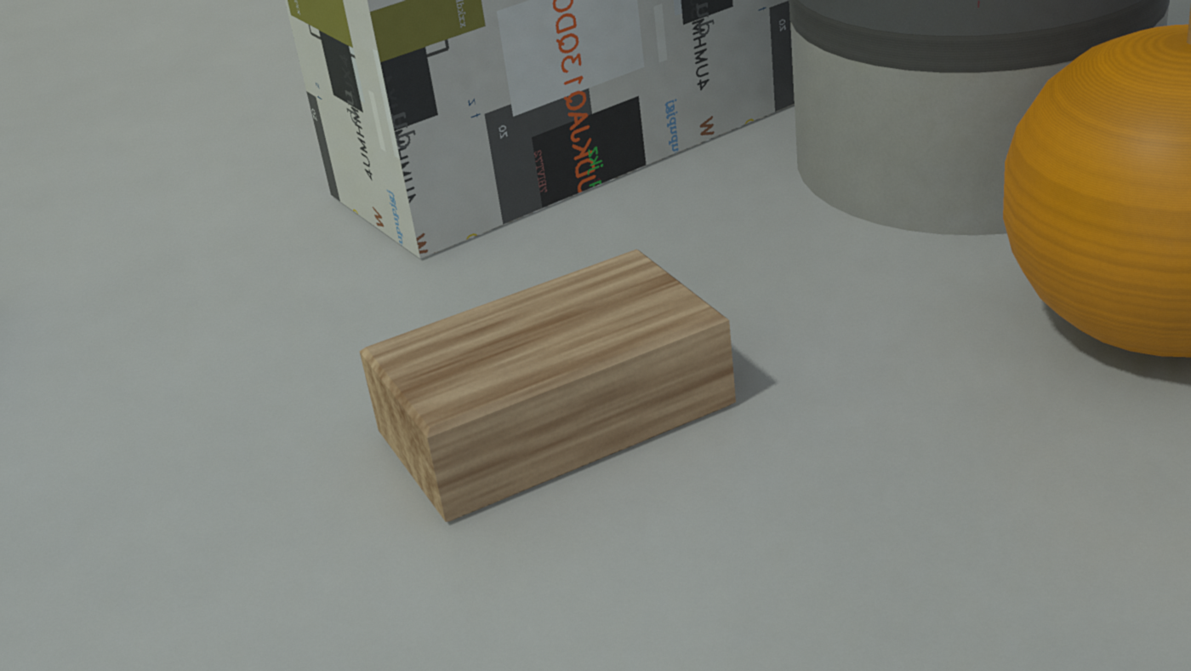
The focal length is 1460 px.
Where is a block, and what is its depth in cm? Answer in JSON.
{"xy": [548, 381], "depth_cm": 26.7}
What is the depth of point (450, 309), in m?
0.336
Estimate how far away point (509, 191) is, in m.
0.365
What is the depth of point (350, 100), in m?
0.355
